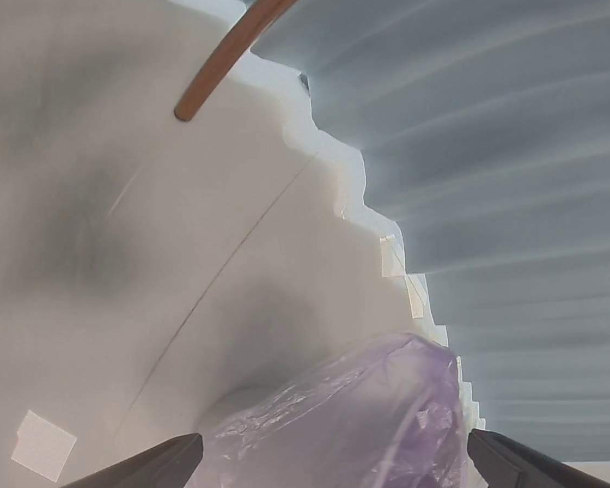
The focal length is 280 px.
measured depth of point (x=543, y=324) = 59 cm.
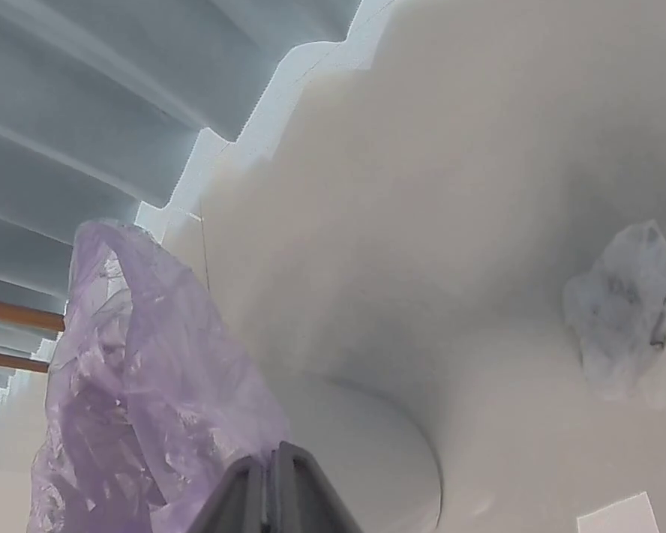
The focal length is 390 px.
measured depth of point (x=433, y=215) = 36 cm.
